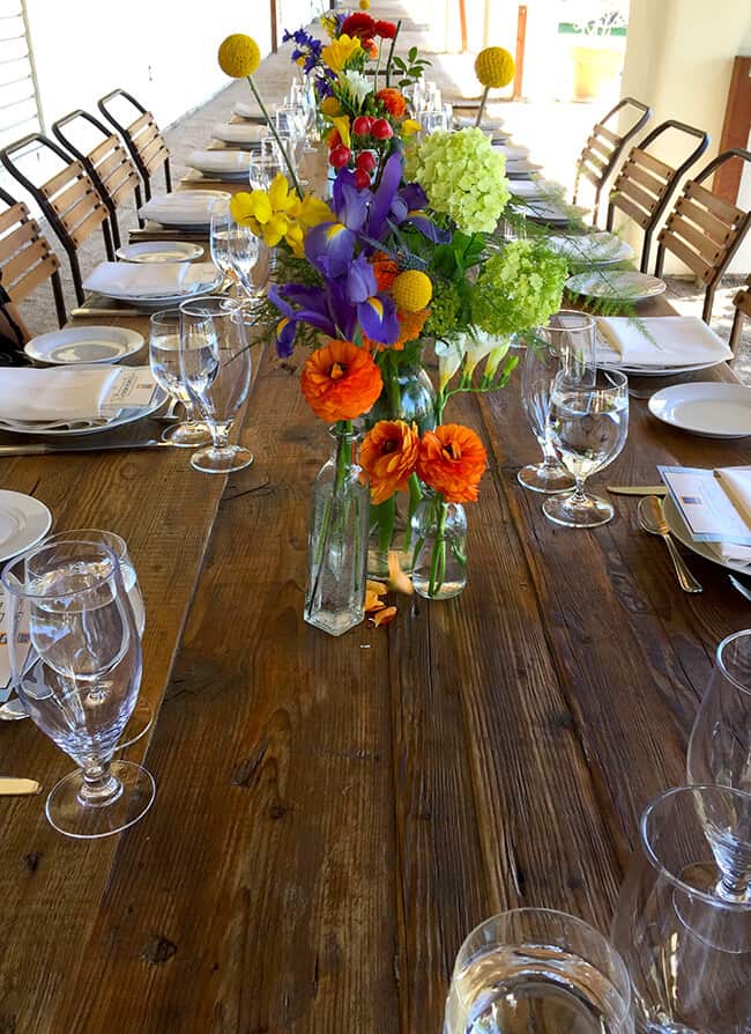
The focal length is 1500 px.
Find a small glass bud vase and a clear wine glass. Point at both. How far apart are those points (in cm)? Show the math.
Small glass bud vase: pixel (339, 538), depth ≈ 142.3 cm
Clear wine glass: pixel (537, 388), depth ≈ 162.6 cm
Offset across the image ≈ 26.4 cm
Depth offset = 162.6 - 142.3 = 20.3 cm
Straight-line distance = √(offset across the image² + depth offset²) = √(26.4² + 20.3²) = 33.3 cm
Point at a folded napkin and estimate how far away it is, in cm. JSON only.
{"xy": [659, 341], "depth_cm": 200.5}
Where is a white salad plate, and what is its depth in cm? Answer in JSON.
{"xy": [84, 346], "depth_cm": 203.5}
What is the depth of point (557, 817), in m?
1.246
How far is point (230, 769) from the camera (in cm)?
128.3
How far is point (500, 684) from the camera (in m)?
1.370
